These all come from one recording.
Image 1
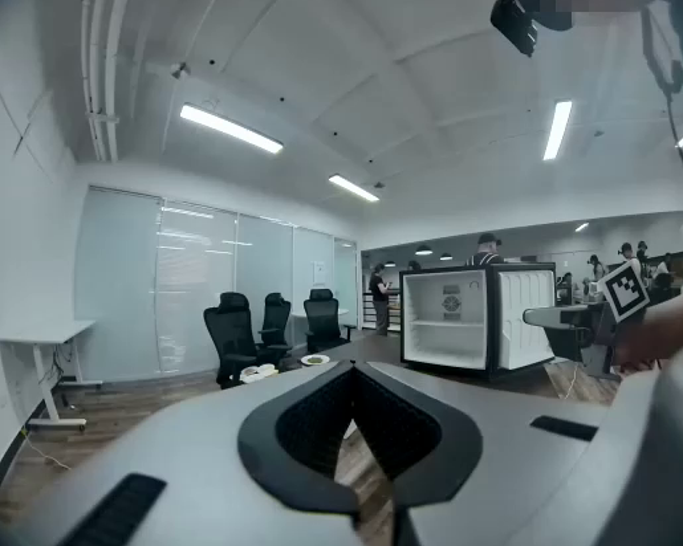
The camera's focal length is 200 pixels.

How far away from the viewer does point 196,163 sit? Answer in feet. 8.2 feet
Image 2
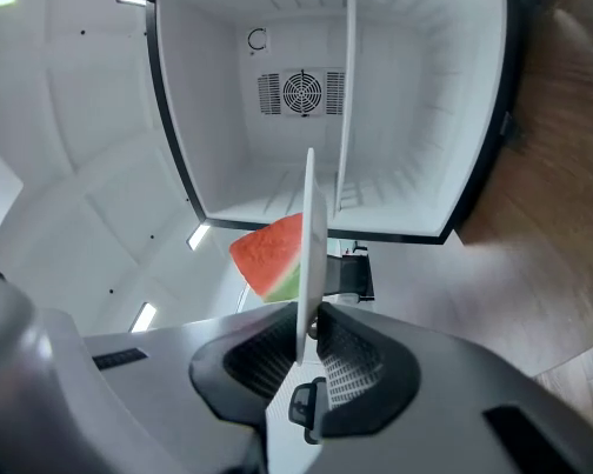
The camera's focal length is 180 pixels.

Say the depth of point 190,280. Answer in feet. 10.9 feet
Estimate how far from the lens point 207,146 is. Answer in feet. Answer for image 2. 0.9 feet
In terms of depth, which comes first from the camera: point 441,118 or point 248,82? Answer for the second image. point 441,118
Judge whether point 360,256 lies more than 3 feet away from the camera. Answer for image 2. yes
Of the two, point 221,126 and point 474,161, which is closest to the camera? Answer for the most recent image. point 474,161
